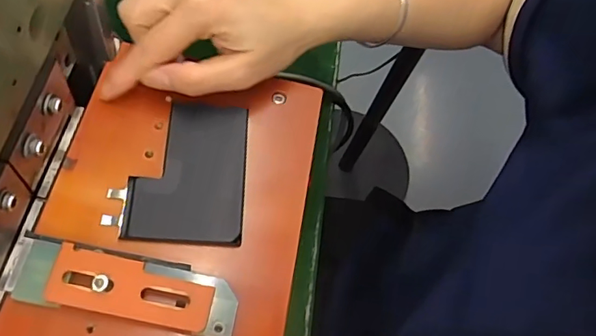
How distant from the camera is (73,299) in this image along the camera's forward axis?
0.239 meters

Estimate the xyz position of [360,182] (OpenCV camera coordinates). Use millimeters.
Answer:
(162, 36, 1274)

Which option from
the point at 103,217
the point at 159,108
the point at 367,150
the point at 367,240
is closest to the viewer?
the point at 103,217

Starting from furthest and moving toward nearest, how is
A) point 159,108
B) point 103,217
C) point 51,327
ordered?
point 159,108 > point 103,217 > point 51,327

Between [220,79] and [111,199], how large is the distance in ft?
0.302

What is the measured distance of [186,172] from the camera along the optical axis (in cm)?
28.7

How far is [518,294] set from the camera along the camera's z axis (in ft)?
0.805

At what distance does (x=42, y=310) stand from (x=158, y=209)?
74 mm

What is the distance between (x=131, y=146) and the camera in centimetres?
29.1

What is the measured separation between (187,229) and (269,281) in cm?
5.3

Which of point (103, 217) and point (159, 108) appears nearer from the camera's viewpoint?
point (103, 217)

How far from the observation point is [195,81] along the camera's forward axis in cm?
28.7

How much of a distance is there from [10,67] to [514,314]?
259 mm

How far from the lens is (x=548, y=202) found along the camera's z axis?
0.852 ft

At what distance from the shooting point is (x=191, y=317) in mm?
246

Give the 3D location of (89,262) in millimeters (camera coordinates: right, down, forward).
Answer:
(-104, 47, 247)

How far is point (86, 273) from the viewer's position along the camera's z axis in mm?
245

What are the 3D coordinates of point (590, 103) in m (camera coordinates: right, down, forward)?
(0.179, -0.040, 0.303)

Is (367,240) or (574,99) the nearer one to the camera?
(574,99)

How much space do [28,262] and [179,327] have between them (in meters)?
0.082

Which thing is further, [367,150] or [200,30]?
[367,150]

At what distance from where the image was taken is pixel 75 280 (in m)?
0.244

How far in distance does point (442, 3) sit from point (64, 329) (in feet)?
1.094
